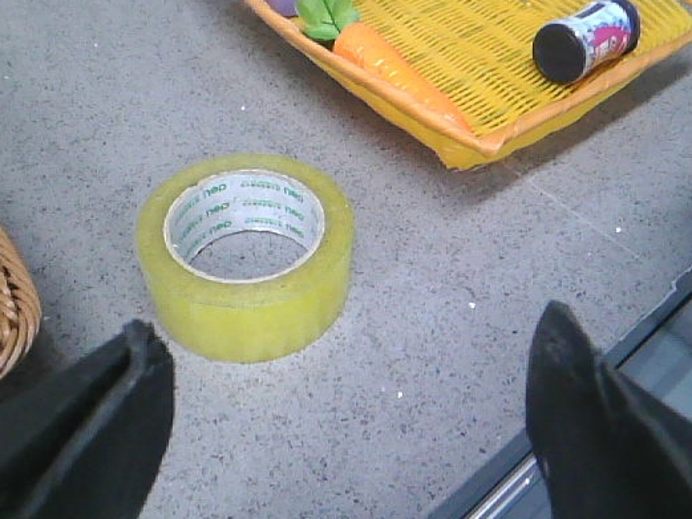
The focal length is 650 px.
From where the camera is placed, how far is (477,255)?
39.2 cm

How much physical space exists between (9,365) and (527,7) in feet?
1.674

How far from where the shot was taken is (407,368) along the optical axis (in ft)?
1.117

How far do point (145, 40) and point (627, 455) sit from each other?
1.738 feet

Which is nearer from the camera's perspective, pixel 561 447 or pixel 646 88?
pixel 561 447

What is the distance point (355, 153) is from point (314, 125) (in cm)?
4.1

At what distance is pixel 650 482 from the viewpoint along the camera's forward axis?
77 mm

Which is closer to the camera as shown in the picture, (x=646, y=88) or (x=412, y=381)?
(x=412, y=381)

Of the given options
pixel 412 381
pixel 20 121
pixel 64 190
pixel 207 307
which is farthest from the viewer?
pixel 20 121

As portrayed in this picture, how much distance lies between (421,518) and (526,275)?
15.7 centimetres

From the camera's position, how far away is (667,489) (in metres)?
0.074

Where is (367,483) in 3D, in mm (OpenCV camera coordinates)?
(10, 101, 301)

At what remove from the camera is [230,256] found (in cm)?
38.8

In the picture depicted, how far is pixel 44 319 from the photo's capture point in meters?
0.352

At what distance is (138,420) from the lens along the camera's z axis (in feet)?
0.311

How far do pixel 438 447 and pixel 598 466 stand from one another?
234 mm

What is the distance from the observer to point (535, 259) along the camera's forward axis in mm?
391

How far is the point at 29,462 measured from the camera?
7.4 centimetres

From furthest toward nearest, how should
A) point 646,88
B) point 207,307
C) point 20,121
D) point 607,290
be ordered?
point 646,88
point 20,121
point 607,290
point 207,307

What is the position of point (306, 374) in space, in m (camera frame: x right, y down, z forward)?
(-0.020, 0.059, 0.337)

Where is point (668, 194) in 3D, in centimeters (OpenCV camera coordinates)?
(21.7, -4.4, 43.4)

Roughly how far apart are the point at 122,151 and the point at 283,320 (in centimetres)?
20.0
